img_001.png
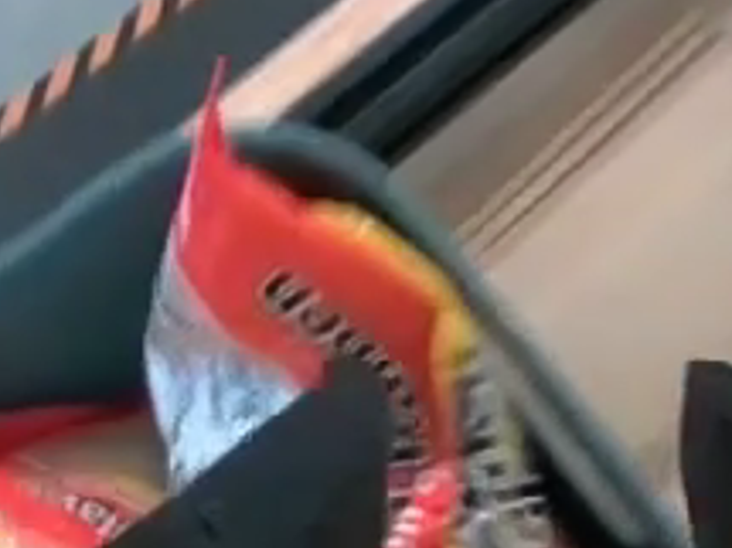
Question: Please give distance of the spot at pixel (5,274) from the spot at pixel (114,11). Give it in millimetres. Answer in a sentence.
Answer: The Euclidean distance from the spot at pixel (5,274) to the spot at pixel (114,11) measures 1184 millimetres.

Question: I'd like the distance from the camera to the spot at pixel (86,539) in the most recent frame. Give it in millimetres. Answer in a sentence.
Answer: The spot at pixel (86,539) in the most recent frame sits 166 millimetres from the camera.

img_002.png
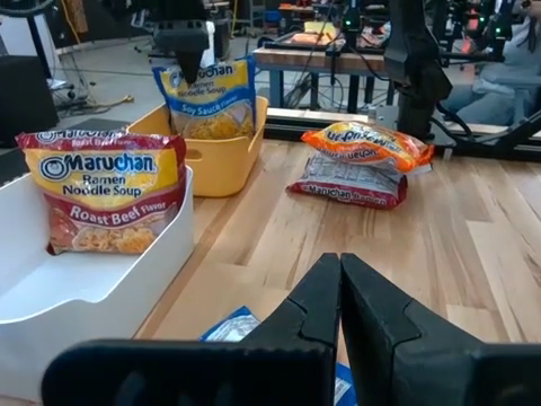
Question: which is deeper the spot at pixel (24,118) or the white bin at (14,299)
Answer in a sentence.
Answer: Comparing the white bin at (14,299) and the spot at pixel (24,118), the more distant object is the spot at pixel (24,118).

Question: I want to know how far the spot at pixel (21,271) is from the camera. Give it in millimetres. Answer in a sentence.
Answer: From the viewpoint of this photo, the spot at pixel (21,271) is 337 millimetres away.

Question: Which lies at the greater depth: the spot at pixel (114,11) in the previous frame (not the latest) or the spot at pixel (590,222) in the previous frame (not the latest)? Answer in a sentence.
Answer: In terms of distance to the camera, between the spot at pixel (114,11) in the previous frame (not the latest) and the spot at pixel (590,222) in the previous frame (not the latest) the larger belongs to the spot at pixel (114,11) in the previous frame (not the latest).

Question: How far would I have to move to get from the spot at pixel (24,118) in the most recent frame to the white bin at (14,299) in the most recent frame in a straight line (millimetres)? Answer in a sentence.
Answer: The spot at pixel (24,118) in the most recent frame and the white bin at (14,299) in the most recent frame sit about 3429 millimetres from each other.

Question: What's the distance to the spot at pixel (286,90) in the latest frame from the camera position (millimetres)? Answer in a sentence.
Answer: Measured from the camera, the spot at pixel (286,90) in the latest frame is 1903 millimetres away.

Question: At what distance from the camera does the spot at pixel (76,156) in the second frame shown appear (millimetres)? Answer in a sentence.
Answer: The range from the camera to the spot at pixel (76,156) in the second frame shown is 326 millimetres.

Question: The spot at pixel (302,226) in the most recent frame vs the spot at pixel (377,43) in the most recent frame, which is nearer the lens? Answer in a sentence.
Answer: The spot at pixel (302,226) in the most recent frame and the spot at pixel (377,43) in the most recent frame differ in depth, and the closer of them is the spot at pixel (302,226) in the most recent frame.

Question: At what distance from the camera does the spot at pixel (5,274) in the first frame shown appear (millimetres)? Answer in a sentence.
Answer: The range from the camera to the spot at pixel (5,274) in the first frame shown is 181 millimetres.

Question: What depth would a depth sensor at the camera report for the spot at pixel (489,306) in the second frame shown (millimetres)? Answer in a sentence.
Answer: The spot at pixel (489,306) in the second frame shown sits 290 millimetres from the camera.

